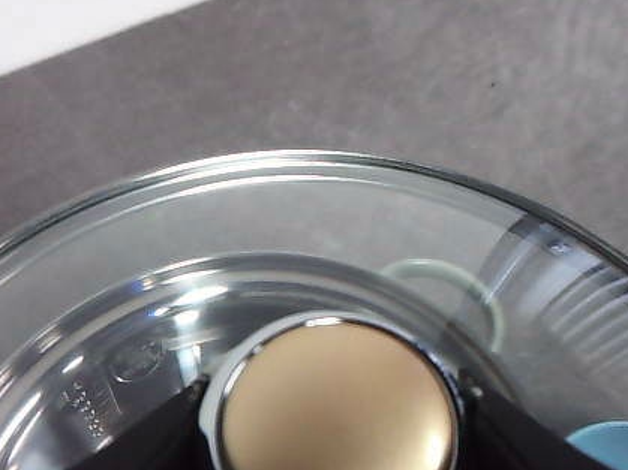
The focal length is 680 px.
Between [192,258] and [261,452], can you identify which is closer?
[261,452]

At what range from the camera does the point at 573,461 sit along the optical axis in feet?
0.301

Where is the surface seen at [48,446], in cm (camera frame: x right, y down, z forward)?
(-6.3, 5.0, 16.2)

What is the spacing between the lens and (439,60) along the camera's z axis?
0.671 metres

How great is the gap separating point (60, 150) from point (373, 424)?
1.765 ft

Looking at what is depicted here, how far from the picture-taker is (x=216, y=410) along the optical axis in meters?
0.103

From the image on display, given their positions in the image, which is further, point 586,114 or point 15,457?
point 586,114

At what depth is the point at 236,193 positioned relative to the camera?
0.638 feet

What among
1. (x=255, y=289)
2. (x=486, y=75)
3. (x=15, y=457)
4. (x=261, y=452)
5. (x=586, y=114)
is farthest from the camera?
(x=486, y=75)

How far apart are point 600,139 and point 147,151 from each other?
390 millimetres

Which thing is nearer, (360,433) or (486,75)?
(360,433)

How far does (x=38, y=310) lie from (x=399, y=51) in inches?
22.35

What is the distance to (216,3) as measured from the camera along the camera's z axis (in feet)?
2.437

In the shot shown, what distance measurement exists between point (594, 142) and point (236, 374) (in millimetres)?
558

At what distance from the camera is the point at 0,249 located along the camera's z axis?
0.178 metres

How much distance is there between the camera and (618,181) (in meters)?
0.558

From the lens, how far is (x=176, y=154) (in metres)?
0.578

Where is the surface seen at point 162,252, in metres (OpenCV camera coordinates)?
(-0.041, 0.005, 0.184)

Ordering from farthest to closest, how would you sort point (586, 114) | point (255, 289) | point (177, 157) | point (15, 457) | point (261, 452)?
1. point (586, 114)
2. point (177, 157)
3. point (255, 289)
4. point (15, 457)
5. point (261, 452)

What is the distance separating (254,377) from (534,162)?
0.516 meters

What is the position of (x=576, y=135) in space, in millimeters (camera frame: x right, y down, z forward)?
(231, -88, 597)

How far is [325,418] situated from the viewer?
3.95 inches
